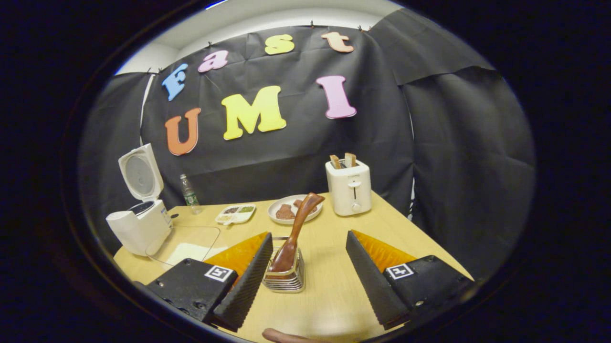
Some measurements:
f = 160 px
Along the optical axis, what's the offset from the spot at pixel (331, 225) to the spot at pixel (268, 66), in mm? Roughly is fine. 238 millimeters
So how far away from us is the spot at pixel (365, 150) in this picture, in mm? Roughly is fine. 773 millimeters
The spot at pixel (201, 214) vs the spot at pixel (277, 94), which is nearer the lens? The spot at pixel (201, 214)
